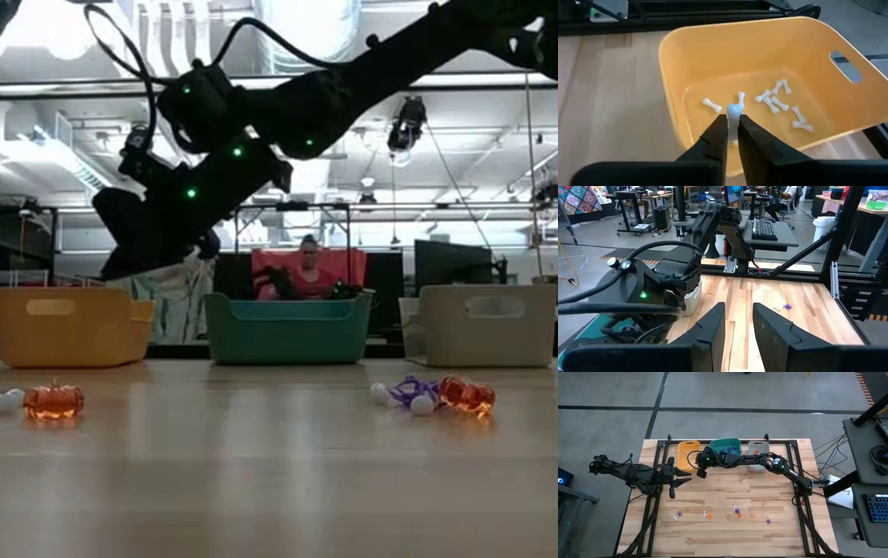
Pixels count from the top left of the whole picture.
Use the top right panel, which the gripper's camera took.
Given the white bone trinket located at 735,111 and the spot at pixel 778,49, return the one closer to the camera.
The white bone trinket located at 735,111
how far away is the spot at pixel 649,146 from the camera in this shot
18.5 cm
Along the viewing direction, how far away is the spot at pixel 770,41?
23.3 cm
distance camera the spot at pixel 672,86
17.4 cm
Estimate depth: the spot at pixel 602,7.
26.8 cm
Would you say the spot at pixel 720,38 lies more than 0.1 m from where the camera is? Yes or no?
Yes
